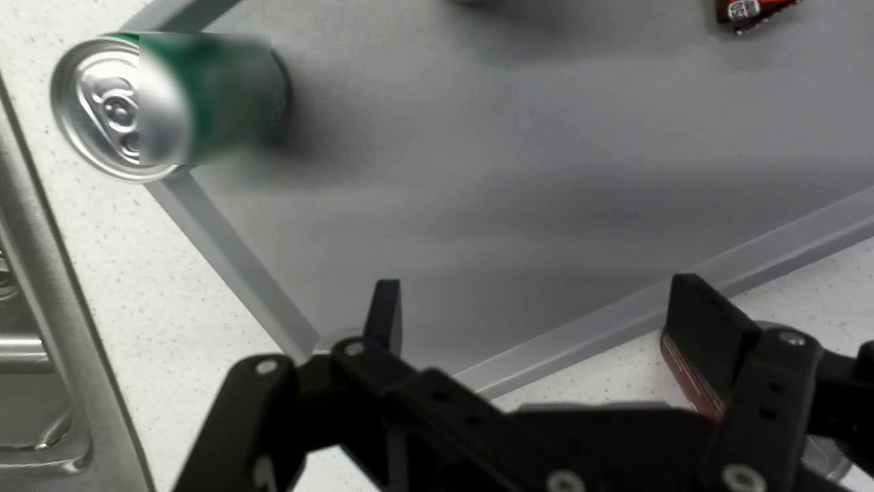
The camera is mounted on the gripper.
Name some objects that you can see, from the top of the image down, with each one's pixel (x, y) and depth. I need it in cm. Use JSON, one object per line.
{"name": "green soda can", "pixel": [139, 108], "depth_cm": 18.4}
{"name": "gray tray", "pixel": [534, 177], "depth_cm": 29.2}
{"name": "stainless steel sink", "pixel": [65, 425], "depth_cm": 39.9}

